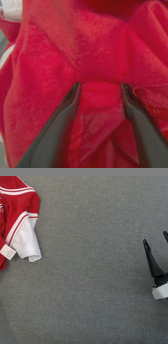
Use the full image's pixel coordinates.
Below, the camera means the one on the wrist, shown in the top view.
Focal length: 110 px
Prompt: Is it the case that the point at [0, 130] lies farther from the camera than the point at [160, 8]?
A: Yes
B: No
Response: A

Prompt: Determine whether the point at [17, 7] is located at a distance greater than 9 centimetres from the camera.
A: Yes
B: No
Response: A

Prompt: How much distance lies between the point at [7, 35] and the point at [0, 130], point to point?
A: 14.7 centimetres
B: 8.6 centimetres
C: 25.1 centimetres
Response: B

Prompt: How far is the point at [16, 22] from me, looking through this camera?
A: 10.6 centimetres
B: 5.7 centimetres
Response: A

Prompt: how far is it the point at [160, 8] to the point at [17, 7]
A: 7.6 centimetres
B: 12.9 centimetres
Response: B

